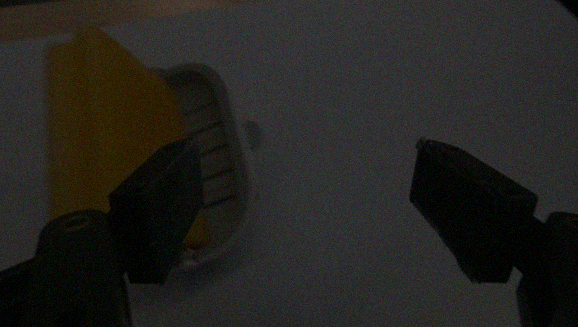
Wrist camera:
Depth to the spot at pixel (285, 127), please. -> Looks like 25.1 centimetres.
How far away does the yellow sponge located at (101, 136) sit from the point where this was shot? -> Somewhere near 13.0 centimetres.
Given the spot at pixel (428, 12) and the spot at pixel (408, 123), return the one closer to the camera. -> That would be the spot at pixel (408, 123).
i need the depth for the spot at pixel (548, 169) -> Looks like 29.2 centimetres.
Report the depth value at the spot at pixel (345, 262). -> About 21.4 centimetres.
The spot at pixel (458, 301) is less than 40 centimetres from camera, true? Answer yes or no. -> Yes.
